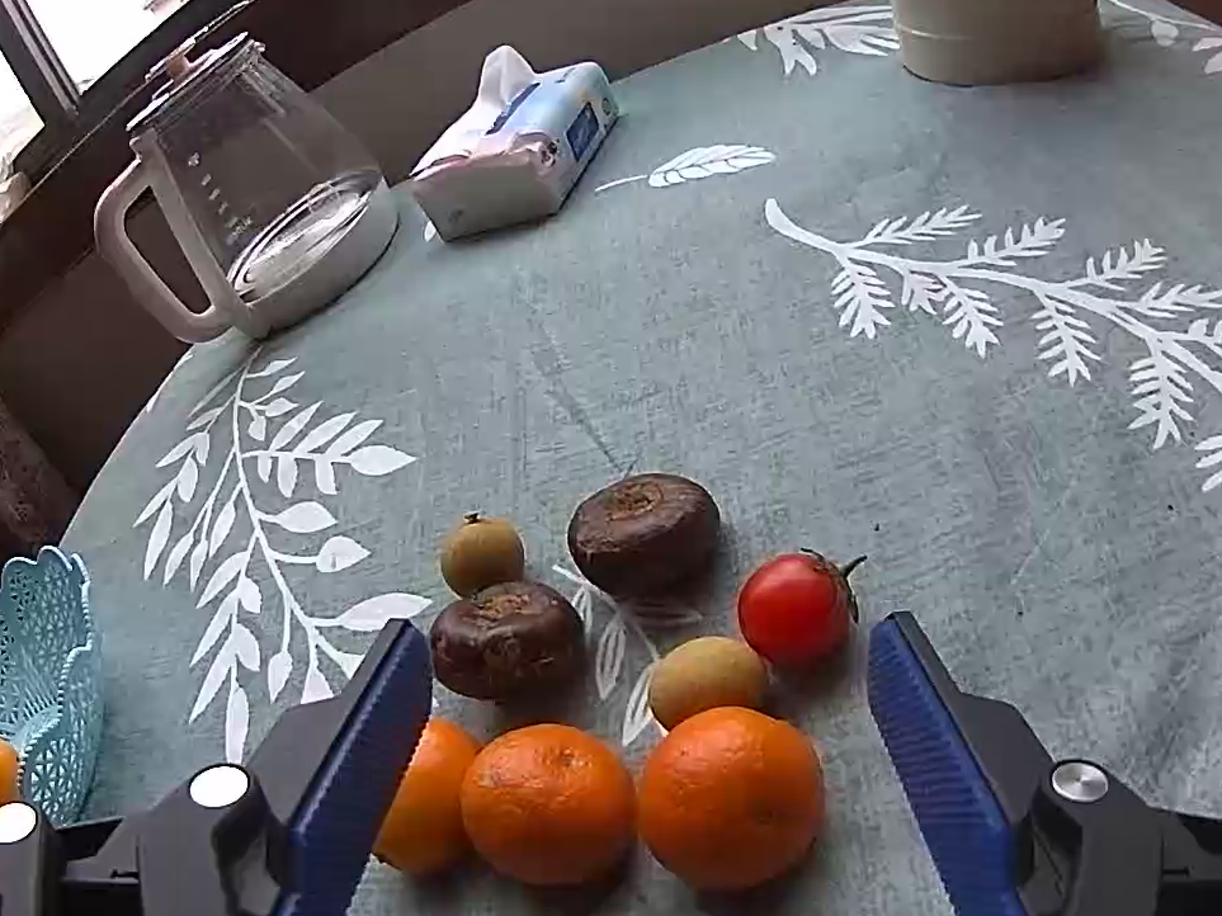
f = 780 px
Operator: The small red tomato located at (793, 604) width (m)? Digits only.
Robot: 0.029
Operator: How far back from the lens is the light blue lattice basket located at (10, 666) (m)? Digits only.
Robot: 0.301
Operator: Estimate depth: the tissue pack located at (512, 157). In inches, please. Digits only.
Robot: 16.5
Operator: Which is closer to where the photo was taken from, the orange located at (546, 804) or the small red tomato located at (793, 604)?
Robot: orange
